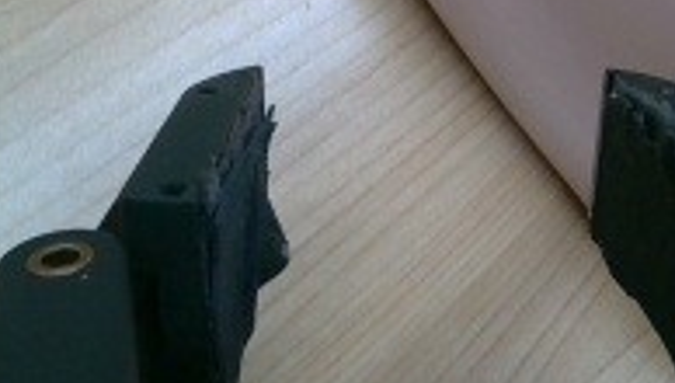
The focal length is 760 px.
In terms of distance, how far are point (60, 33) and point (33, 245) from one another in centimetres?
9.0

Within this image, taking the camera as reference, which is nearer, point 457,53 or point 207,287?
point 207,287

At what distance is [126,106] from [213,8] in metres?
0.030

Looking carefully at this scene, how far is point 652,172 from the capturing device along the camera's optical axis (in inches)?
3.55

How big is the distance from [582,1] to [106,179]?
10.0cm

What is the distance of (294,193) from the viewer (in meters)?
0.159

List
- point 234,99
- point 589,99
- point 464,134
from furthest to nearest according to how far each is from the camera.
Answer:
point 464,134 > point 589,99 > point 234,99

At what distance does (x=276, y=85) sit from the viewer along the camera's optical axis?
164 mm

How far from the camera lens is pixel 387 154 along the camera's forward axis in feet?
0.550

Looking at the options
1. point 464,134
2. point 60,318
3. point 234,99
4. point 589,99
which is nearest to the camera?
point 60,318

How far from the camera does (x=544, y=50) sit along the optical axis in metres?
0.156

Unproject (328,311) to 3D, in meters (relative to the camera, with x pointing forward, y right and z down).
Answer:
(0.155, -0.002, 0.024)

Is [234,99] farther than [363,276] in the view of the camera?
No

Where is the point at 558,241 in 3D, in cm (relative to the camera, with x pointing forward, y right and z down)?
(17.5, 5.1, 1.1)

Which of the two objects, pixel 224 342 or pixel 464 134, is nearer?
pixel 224 342

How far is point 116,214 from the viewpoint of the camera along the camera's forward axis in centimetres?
7.7

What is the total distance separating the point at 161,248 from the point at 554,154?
11.7 cm

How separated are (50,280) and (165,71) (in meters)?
0.093

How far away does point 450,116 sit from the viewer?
0.573 ft

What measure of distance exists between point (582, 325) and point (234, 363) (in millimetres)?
108

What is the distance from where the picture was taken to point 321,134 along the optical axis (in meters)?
0.164

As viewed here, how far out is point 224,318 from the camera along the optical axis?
82mm

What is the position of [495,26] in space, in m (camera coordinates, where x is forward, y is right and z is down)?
(0.162, 0.035, -0.036)
